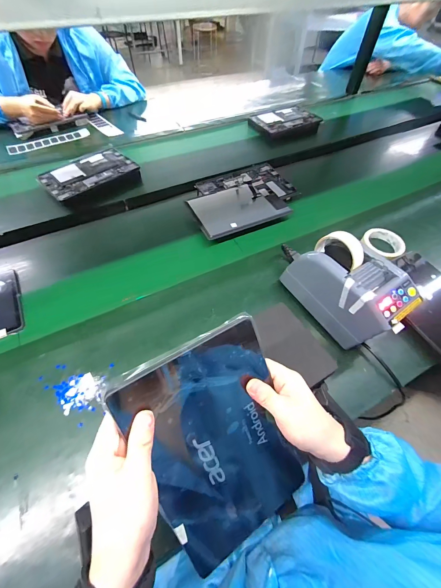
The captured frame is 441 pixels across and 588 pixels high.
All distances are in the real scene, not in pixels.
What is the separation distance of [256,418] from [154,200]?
0.629m

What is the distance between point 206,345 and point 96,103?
46.96 inches

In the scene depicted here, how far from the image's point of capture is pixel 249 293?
577 millimetres

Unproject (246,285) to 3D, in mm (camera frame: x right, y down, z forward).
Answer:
(58, -19, 579)

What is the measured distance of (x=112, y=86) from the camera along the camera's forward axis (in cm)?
108.1

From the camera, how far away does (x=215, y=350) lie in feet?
0.914

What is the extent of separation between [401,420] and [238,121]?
139.6cm

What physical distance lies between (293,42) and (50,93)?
64.40 inches

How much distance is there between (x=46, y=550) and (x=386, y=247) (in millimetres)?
875

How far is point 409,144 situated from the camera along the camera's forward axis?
1247 mm

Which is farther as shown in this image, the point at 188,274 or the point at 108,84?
the point at 108,84

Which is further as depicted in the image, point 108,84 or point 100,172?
point 108,84

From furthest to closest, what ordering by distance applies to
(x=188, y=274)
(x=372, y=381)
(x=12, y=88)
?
(x=12, y=88), (x=188, y=274), (x=372, y=381)

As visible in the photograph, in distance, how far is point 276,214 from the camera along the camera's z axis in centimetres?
65.8

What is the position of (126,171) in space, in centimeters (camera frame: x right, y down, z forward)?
(-28.5, -36.9, 78.1)

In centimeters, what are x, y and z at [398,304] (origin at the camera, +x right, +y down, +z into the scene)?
(28.7, 1.7, 41.7)

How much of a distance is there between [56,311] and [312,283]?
0.522 m

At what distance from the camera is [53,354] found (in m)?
0.483

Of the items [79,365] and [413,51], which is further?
[413,51]

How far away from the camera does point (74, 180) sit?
745mm

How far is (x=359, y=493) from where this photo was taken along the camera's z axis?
0.293 metres

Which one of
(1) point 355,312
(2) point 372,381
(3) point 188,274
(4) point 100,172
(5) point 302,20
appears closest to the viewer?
(1) point 355,312

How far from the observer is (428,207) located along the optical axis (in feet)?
2.540
